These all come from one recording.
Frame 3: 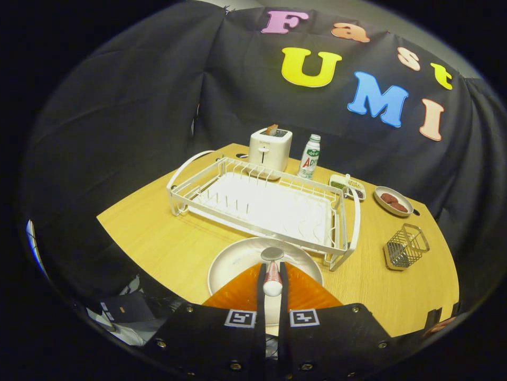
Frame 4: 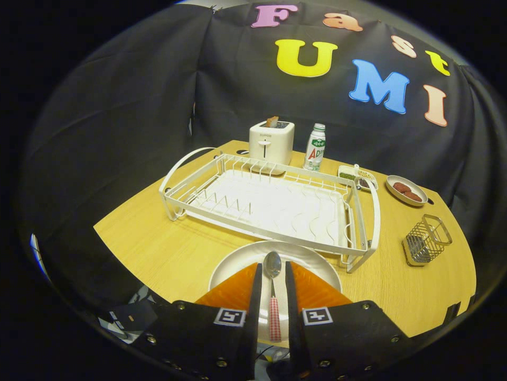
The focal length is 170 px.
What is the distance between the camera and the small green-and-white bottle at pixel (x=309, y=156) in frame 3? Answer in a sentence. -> Seen from the camera, the small green-and-white bottle at pixel (x=309, y=156) in frame 3 lies at a depth of 57 cm.
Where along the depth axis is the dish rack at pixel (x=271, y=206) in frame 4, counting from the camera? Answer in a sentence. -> The dish rack at pixel (x=271, y=206) in frame 4 is at a depth of 41 cm.
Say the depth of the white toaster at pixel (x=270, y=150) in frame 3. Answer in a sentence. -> The white toaster at pixel (x=270, y=150) in frame 3 lies at roughly 54 cm from the camera.
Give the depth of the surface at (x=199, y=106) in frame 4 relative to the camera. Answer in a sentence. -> The depth of the surface at (x=199, y=106) in frame 4 is 91 cm.
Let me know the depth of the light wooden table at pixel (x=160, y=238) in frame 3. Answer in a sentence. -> Seen from the camera, the light wooden table at pixel (x=160, y=238) in frame 3 lies at a depth of 33 cm.
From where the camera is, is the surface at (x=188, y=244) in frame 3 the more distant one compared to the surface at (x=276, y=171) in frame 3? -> no
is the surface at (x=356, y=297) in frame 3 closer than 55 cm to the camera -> yes
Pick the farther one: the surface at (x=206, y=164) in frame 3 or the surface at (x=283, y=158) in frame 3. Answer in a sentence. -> Comparing the surface at (x=206, y=164) in frame 3 with the surface at (x=283, y=158) in frame 3, the object at greater depth is the surface at (x=206, y=164) in frame 3.
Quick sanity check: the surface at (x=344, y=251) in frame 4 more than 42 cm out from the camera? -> no
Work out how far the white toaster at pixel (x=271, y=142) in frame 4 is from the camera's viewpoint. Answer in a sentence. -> Seen from the camera, the white toaster at pixel (x=271, y=142) in frame 4 lies at a depth of 49 cm.
